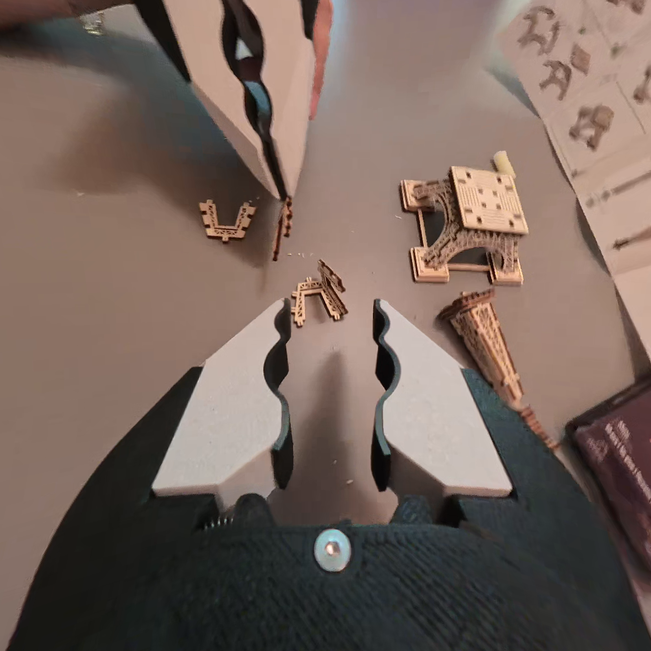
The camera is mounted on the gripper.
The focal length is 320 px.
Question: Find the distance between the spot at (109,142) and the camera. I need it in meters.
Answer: Roughly 0.216 m.

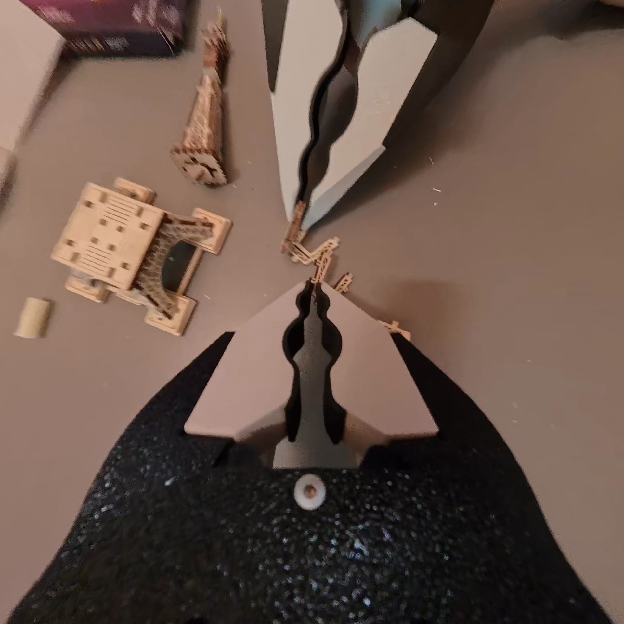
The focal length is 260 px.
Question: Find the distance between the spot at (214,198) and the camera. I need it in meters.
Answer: Roughly 0.181 m.

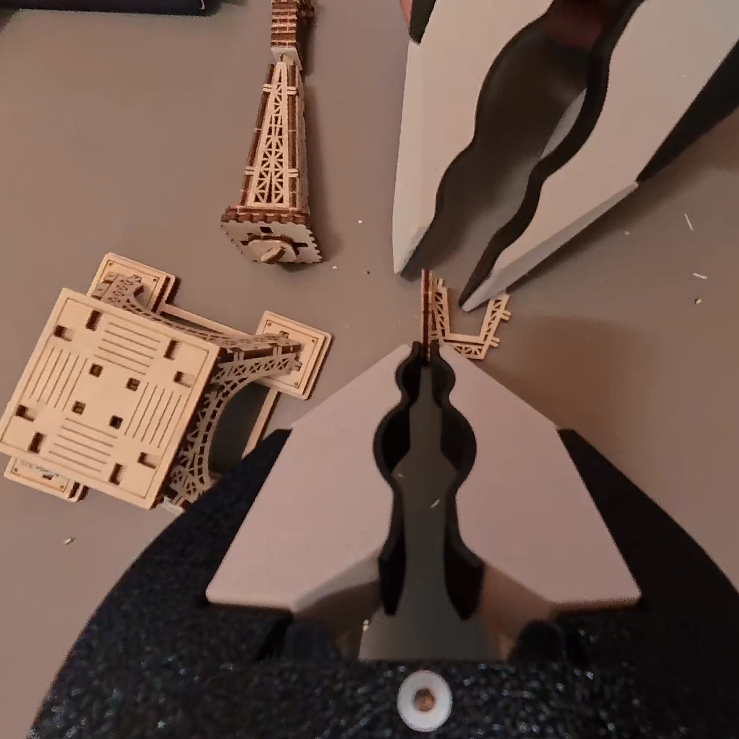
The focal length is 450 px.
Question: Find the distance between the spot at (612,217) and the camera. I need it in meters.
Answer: Roughly 0.162 m.

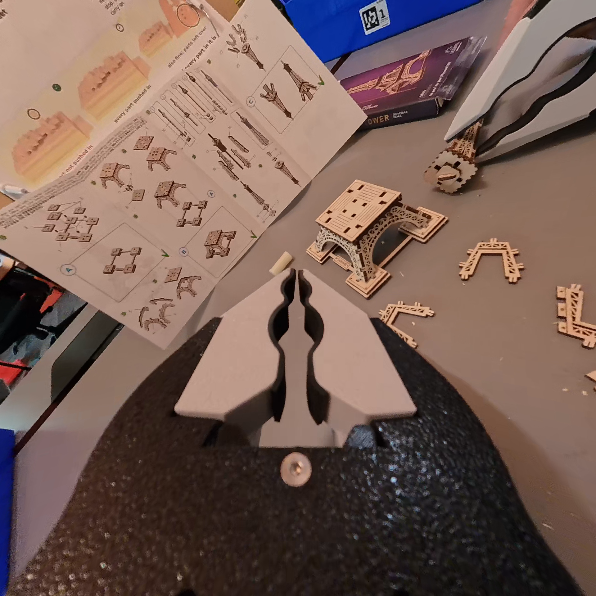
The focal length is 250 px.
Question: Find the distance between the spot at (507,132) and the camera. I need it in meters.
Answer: Roughly 0.170 m.

